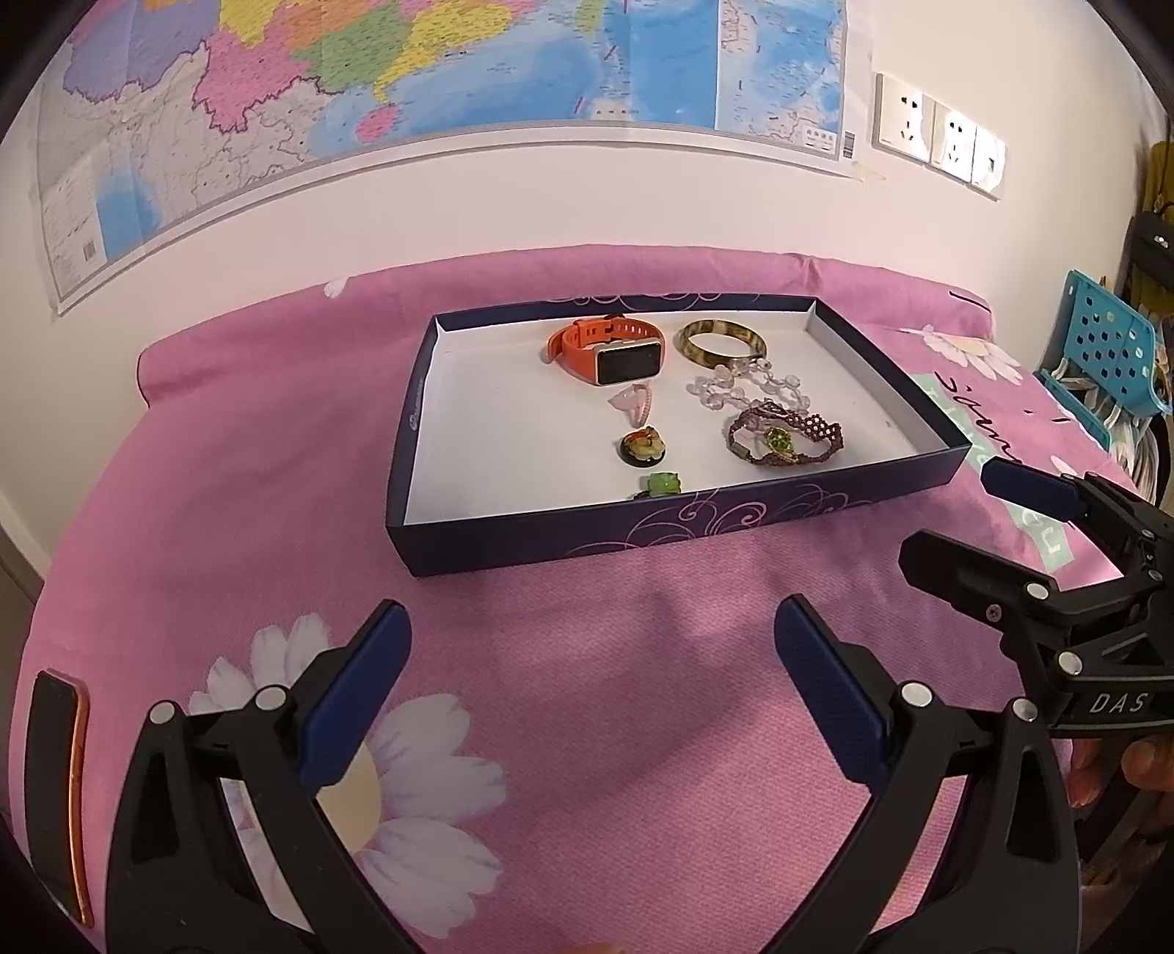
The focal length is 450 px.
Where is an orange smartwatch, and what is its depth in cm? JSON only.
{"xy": [613, 349], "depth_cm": 25.1}
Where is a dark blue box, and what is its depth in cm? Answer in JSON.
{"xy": [486, 425], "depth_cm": 23.7}
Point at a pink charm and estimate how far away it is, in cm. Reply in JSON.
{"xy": [633, 398], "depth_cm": 24.7}
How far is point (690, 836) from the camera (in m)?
0.10
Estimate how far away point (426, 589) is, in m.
0.17
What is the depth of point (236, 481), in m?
0.21
